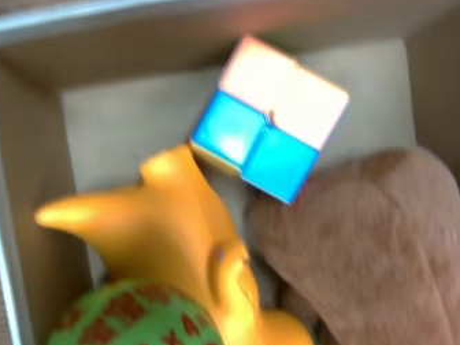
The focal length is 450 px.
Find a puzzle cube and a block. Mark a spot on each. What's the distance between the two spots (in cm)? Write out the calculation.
Puzzle cube: at (278, 106), depth ≈ 18.4 cm
Block: at (278, 167), depth ≈ 18.5 cm
Gap across the image ≈ 2.5 cm
Depth gap = 18.5 − 18.4 = 0.1 cm
Straight-line distance = √(gap across the image² + depth gap²) = √(2.5² + 0.1²) = 2.5 cm
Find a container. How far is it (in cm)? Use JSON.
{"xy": [452, 47], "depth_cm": 18.8}
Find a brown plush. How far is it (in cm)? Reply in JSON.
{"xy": [373, 249], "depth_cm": 15.8}
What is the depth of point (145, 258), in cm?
17.9
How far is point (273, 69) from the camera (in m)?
0.182
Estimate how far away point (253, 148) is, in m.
0.184
